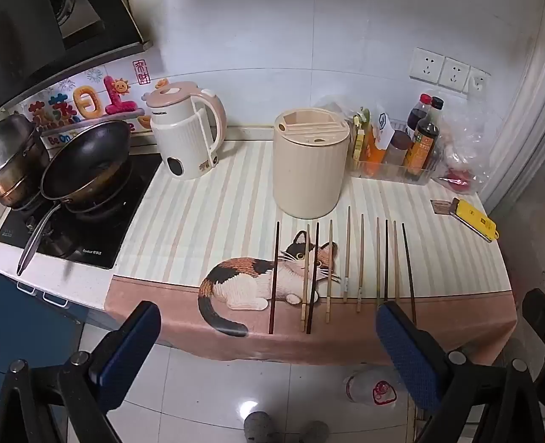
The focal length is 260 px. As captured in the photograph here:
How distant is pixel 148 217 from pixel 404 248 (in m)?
0.616

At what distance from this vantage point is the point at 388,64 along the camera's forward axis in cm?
52.8

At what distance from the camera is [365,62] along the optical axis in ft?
1.759

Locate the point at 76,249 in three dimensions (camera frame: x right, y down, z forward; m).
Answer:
(-0.512, 0.070, 0.534)

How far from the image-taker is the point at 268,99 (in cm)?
66.0

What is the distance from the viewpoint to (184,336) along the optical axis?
0.473 m

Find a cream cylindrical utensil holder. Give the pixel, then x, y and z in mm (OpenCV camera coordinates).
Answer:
(311, 164), at (70, -104, 456)

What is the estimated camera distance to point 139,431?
82.8cm

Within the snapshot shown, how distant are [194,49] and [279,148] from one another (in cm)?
38.3

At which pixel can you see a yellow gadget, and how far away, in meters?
[475, 219], 0.548 meters

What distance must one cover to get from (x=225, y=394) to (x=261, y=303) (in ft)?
2.774

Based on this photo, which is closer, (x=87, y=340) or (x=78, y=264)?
(x=78, y=264)

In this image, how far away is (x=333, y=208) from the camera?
596mm

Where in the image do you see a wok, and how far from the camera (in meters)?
(87, 164), 0.628 meters

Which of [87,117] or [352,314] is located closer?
[352,314]

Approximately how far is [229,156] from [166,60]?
33.8cm

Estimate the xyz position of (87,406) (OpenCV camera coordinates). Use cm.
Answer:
(-4.8, 4.8, 4.1)

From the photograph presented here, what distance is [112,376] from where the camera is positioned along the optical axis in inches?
2.39

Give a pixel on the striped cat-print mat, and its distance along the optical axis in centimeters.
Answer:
(197,219), 59.1 centimeters

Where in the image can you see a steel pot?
[7, 155]

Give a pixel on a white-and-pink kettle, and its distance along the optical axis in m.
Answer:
[187, 134], 0.565 m

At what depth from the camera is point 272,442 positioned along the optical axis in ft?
2.625

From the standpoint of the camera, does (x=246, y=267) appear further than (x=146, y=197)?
No
